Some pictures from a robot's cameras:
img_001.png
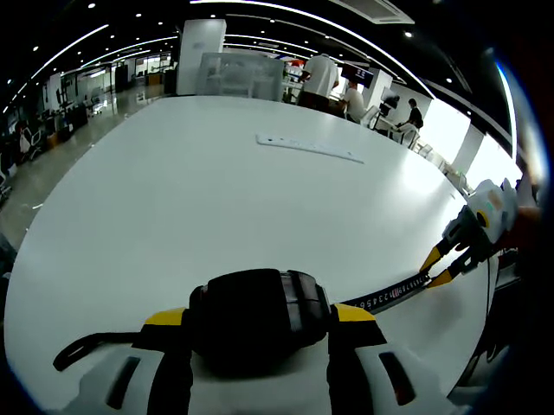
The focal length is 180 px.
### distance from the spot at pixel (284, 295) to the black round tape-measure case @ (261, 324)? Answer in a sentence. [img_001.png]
The distance is about 1.7 cm.

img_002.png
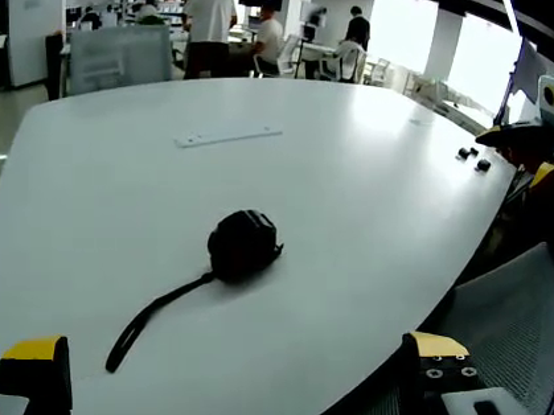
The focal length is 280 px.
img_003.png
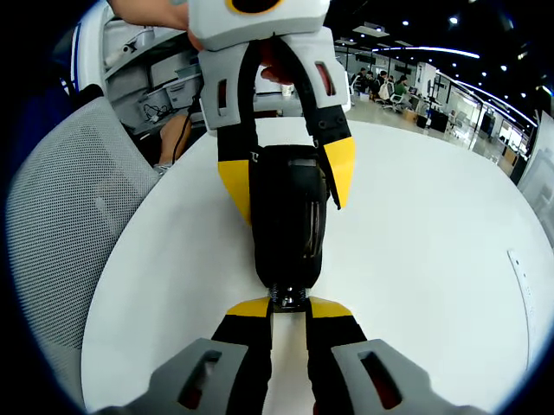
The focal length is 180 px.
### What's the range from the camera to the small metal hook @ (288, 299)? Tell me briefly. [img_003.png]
Depth: 10.8 cm.

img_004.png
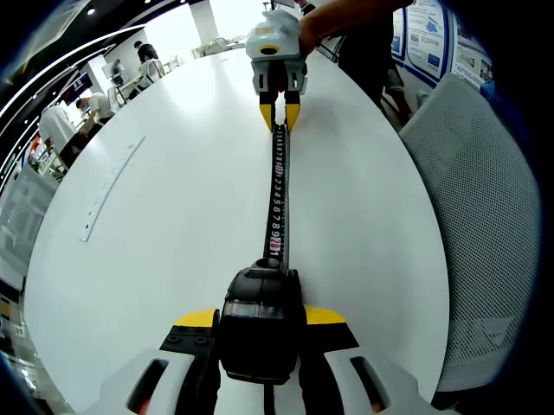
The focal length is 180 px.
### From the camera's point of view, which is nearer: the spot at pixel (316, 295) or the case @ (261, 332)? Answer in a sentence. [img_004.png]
I'd say the case @ (261, 332).

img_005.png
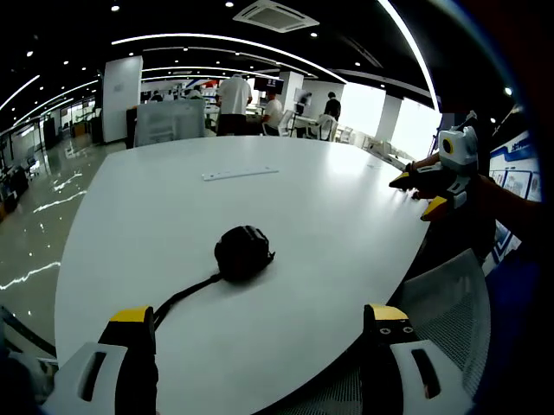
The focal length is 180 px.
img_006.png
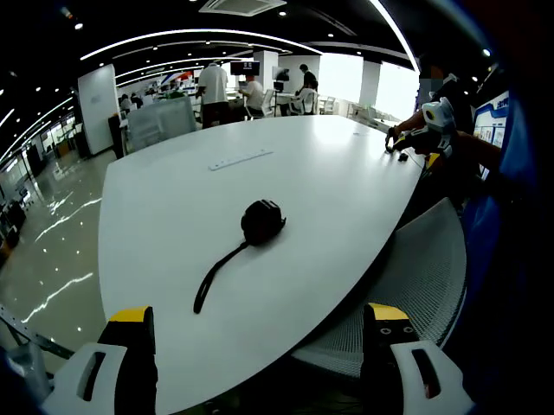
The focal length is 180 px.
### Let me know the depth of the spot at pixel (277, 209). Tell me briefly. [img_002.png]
Around 48.1 cm.

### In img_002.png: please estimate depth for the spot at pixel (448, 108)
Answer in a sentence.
That's 264.8 cm.

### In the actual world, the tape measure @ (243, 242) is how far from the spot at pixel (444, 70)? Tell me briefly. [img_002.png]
Around 573.0 cm.

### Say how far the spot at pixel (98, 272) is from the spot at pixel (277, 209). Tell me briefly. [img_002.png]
Close to 30.0 cm.

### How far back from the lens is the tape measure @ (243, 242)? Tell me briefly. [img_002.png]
Roughly 32.4 cm.

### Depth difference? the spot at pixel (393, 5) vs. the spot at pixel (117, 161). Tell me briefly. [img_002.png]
395.0 cm farther.

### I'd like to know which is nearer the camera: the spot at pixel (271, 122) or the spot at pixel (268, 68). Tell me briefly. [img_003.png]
The spot at pixel (268, 68), it seems.

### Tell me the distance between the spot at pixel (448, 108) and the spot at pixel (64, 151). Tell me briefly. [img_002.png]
Estimated: 342.8 cm.

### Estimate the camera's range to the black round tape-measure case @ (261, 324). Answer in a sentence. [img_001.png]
I'd say 7.1 cm.

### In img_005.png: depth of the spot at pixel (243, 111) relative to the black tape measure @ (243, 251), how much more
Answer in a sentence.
The spot at pixel (243, 111) is 286.2 cm farther back.

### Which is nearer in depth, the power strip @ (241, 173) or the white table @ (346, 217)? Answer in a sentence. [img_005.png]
That's the white table.

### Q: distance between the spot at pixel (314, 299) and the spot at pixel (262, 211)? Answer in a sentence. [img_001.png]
The distance is about 15.6 cm.

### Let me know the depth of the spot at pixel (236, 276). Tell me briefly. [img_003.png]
14.2 cm, roughly.

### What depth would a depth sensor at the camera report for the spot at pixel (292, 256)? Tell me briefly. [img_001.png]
19.4 cm, roughly.

